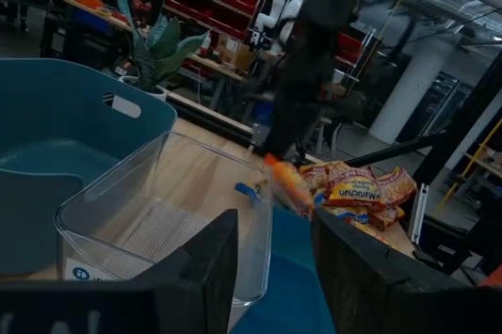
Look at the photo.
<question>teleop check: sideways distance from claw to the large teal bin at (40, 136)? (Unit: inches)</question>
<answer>12.1 inches left</answer>
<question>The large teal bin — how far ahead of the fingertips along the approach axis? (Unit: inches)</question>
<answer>12.6 inches</answer>
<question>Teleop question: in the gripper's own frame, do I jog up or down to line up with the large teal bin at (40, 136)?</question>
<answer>down</answer>
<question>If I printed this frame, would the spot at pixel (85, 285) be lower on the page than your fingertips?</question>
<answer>yes</answer>
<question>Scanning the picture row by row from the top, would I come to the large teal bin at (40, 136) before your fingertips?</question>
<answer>yes</answer>
